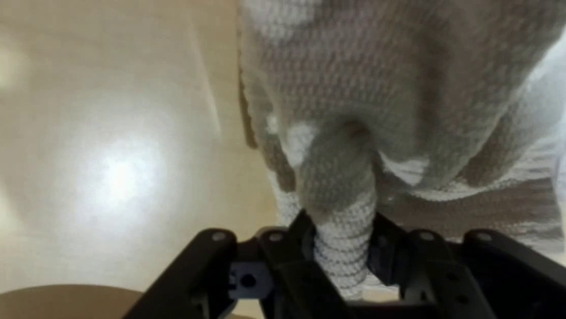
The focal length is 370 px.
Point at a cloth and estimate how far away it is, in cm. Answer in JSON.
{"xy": [408, 92], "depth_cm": 12.2}
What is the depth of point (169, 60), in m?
0.13
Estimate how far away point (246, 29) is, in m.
0.12
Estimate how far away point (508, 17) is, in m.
0.10
